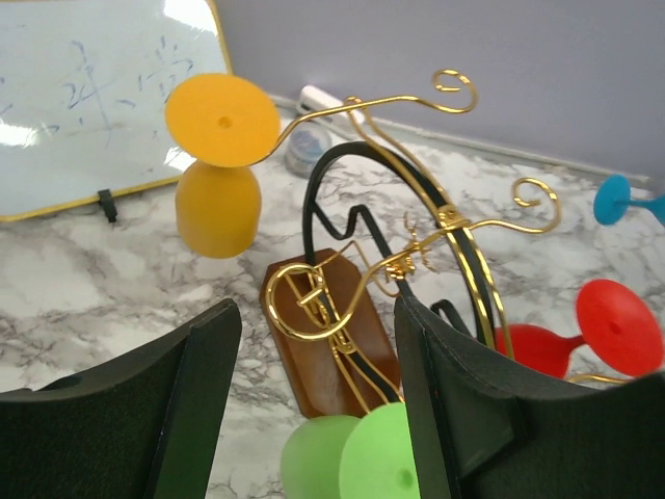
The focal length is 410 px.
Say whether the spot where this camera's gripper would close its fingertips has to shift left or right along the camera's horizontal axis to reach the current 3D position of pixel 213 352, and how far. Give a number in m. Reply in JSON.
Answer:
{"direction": "left", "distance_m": 0.027}

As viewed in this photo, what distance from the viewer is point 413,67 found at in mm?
591

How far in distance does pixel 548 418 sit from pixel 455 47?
24.26 inches

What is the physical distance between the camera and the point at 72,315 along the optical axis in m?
0.437

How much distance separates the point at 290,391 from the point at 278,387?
1.4 cm

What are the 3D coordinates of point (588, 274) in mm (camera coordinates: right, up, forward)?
(427, -34, 684)

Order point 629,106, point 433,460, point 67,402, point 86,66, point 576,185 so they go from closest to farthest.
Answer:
1. point 67,402
2. point 433,460
3. point 86,66
4. point 629,106
5. point 576,185

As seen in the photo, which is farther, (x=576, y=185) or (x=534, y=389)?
(x=576, y=185)

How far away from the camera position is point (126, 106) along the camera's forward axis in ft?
1.521

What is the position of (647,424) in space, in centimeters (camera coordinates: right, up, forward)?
(2.7, -1.5, 3.5)

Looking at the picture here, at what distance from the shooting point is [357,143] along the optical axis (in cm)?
32.6

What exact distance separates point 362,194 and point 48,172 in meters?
0.391

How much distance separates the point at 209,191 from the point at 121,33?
0.267 m

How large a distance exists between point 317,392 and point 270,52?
0.457 metres

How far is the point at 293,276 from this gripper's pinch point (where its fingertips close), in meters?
0.363

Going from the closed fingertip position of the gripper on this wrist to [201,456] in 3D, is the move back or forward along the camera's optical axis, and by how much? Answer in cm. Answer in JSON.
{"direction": "back", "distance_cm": 4.6}

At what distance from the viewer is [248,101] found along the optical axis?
0.283 m

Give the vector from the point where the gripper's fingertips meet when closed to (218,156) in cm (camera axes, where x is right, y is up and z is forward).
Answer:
(-6.8, 8.2, 11.2)

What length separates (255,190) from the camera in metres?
0.363

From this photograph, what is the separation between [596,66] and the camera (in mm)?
592

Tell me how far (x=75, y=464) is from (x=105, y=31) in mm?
521

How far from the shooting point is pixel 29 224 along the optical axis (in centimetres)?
45.8

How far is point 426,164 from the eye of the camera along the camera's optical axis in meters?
0.671

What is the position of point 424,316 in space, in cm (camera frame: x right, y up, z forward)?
(2.6, -1.8, 11.9)

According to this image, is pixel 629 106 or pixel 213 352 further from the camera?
pixel 629 106

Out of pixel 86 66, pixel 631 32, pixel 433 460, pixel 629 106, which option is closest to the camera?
pixel 433 460
